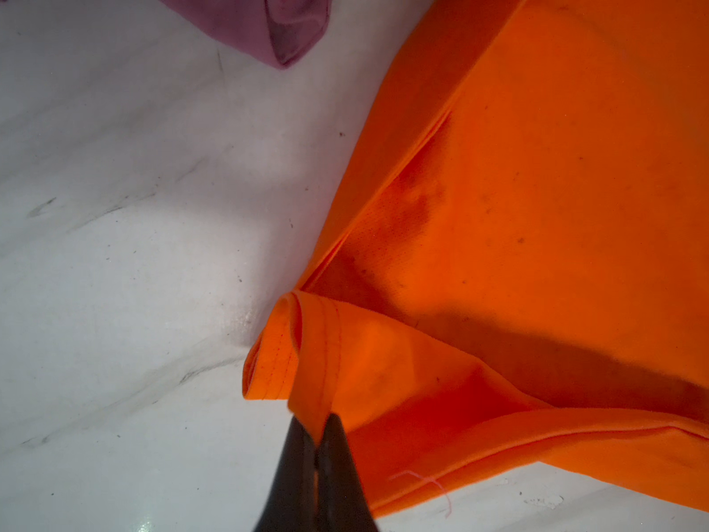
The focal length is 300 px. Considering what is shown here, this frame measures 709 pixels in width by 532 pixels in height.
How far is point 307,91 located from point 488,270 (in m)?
0.117

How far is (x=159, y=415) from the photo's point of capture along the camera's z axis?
0.554 ft

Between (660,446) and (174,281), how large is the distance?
304mm

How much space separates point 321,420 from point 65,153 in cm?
15.1

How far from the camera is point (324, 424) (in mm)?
85

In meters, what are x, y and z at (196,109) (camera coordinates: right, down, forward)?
(-0.069, -0.063, 0.121)

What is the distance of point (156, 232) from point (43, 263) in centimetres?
5.9

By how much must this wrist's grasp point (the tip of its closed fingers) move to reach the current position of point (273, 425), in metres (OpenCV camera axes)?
(-0.041, 0.044, 0.089)

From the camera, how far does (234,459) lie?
188mm

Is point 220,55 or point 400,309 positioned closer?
point 220,55

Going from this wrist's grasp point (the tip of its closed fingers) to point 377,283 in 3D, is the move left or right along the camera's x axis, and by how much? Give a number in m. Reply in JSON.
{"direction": "right", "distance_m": 0.022}

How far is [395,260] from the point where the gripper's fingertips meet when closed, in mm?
79

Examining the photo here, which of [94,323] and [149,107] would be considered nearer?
[149,107]

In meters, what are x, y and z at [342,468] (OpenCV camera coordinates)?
(-0.003, 0.045, 0.071)

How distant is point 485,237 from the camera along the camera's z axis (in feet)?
0.494

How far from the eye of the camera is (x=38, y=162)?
0.383ft

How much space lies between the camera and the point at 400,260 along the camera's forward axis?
0.146 metres

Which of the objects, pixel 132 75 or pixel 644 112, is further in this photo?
pixel 644 112

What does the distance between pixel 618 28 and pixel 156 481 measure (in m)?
0.328

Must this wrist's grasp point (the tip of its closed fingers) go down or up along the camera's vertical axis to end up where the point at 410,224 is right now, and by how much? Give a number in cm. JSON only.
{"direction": "up", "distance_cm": 6.7}

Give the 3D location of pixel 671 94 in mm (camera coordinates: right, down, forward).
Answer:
(133, -68, 142)

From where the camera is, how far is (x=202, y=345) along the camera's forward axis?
0.158 meters

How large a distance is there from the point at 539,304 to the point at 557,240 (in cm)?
3.3

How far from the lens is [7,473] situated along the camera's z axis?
0.546 ft

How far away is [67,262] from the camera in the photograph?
0.433 feet
